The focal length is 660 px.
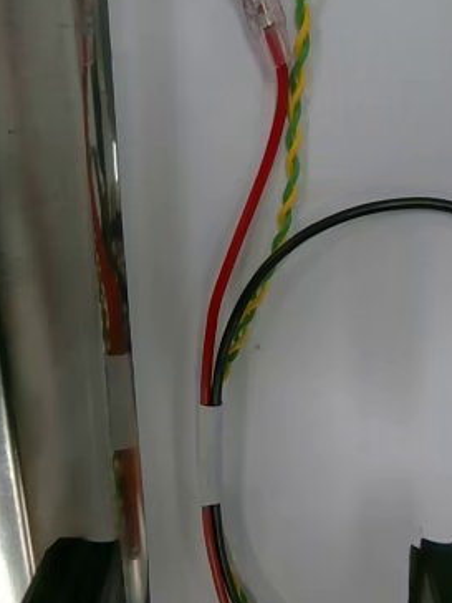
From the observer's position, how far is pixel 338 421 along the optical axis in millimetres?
129

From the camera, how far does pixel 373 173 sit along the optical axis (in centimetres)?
10.9

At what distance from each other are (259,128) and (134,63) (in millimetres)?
24

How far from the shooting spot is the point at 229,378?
0.13m

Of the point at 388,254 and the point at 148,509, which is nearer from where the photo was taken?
the point at 388,254

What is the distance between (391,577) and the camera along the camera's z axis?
0.462 feet

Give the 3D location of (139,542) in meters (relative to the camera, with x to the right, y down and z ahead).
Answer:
(-0.018, 0.051, 0.146)

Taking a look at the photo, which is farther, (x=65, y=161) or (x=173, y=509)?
(x=173, y=509)

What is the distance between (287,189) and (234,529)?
2.95 inches

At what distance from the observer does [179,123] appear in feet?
0.37

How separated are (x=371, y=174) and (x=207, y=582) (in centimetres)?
9.7

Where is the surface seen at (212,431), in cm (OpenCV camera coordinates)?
(-0.2, 2.6, 13.5)

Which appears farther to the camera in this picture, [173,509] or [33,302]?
[173,509]

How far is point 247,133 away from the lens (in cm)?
11.0

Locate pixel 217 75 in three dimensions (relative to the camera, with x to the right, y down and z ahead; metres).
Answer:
(-0.001, -0.038, 0.108)

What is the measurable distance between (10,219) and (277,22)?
0.171ft

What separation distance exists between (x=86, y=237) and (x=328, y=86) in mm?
48

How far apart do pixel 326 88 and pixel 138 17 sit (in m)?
0.03

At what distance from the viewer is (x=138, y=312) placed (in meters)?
0.13

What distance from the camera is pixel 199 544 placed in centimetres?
14.7

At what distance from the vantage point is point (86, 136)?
4.25 inches
